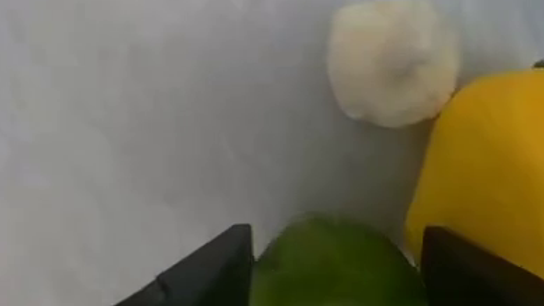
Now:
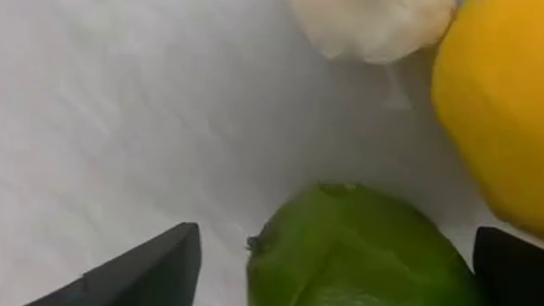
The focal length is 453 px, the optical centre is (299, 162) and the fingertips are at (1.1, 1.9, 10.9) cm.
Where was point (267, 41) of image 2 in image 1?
[296, 94]
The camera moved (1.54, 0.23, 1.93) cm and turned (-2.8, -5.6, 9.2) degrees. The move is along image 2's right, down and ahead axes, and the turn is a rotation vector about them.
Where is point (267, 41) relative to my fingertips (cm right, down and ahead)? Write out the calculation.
Same point in image 1: (296, 94)
Lens distortion: small
Corrected for the turn = (296, 94) rotated by (2.8, 5.6, -9.2) degrees = (328, 69)
Disparity in x = 328 - 267 = 61 px
Pixels from centre = 328 - 299 = 29 px
Depth = (focal length · move right - pixels from centre · move ahead) / disparity = (453 · 1.54 - 29 · 1.93) / 61 = (697.62 - 55.97) / 61 = 641.65 / 61 = 10.5 cm
Right of the camera = (x - centre x) · depth / focal length = (267 - 299) · 10.5 / 453 = -0.7 cm
Down from the camera = (y - centre y) · depth / focal length = (41 - 162) · 10.5 / 453 = -2.8 cm
From the fingertips = (right, down, depth) - fingertips = (-0.7, -2.8, 10.5) - (1.1, 1.9, 10.9) = (-1.8, -4.7, -0.4) cm
Between the fingers? no
